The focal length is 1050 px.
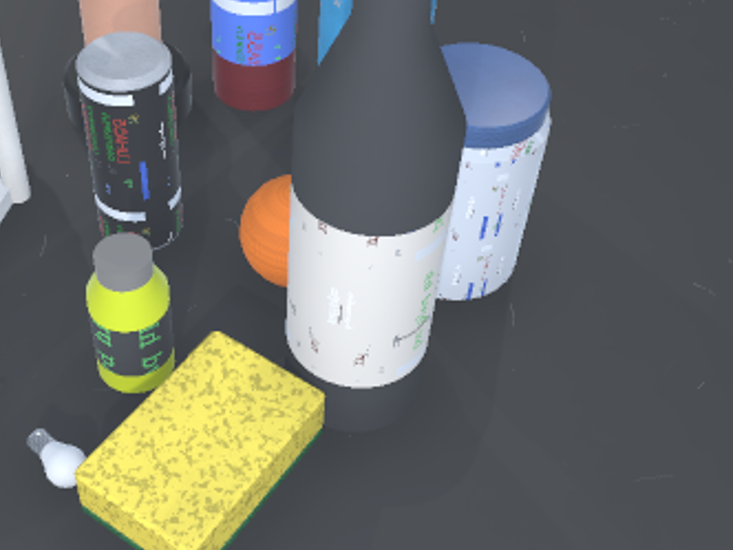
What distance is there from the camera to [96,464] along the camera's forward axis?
1.661ft

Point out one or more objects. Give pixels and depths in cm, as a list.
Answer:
- bottle (376, 164): 43.7 cm
- can (131, 135): 57.9 cm

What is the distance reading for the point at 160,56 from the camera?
1.873 ft

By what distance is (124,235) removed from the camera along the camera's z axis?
537 mm

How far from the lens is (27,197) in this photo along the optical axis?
2.217 ft

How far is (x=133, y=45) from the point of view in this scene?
0.576 m

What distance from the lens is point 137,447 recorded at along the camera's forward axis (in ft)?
1.691

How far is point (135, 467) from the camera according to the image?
1.665 ft
